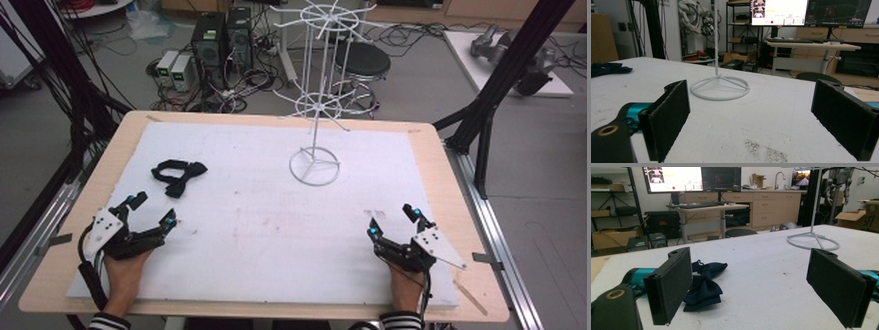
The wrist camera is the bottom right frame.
Q: Let me know whether the spot at (x=871, y=196) is farther from the camera than 30 ft. Yes or no?
A: no
Q: Give me the depth of the spot at (x=849, y=201). No need to be exact.
A: ~13 ft
Q: So how far away from us is the spot at (x=866, y=183) in this picture? No need to be exact.
A: ~12 ft
Q: does the camera sit more than 1 ft from the spot at (x=723, y=285)
Yes or no?
A: no
